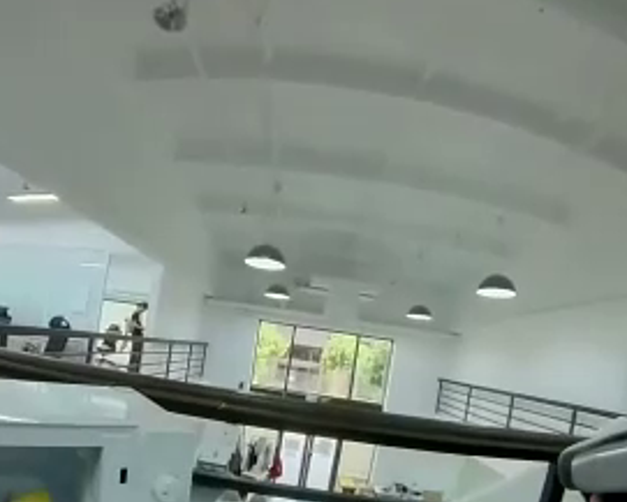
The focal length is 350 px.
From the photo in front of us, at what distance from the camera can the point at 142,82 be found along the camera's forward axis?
3.269m

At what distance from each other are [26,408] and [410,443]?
784mm

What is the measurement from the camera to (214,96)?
3.531 m

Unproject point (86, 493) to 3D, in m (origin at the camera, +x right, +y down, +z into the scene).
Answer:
(-0.337, 0.347, 0.365)

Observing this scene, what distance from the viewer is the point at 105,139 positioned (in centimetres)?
292.0

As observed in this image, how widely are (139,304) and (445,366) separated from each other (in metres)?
5.879

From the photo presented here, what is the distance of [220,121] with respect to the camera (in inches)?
152.28

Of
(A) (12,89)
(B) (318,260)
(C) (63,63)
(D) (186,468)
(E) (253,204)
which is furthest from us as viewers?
(B) (318,260)

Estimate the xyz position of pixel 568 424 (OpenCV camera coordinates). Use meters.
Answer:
(3.693, 2.167, 4.058)

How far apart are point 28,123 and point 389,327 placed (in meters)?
6.557

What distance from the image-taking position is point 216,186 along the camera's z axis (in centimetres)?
485.3

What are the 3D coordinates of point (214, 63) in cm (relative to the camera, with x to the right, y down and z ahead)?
(-85.5, -177.3, 315.5)

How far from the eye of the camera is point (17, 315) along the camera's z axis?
4.042 metres

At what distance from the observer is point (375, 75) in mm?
3222

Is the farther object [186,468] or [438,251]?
[438,251]

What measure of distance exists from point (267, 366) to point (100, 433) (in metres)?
6.396

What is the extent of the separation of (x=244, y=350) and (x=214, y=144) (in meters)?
3.975

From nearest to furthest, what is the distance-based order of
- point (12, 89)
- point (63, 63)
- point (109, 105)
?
point (12, 89) < point (63, 63) < point (109, 105)

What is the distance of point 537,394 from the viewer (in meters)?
4.809

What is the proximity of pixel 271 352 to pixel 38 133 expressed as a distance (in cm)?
542.3

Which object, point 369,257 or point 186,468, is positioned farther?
point 369,257

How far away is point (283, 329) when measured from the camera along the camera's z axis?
6.766 meters

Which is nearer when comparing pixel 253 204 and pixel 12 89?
pixel 12 89
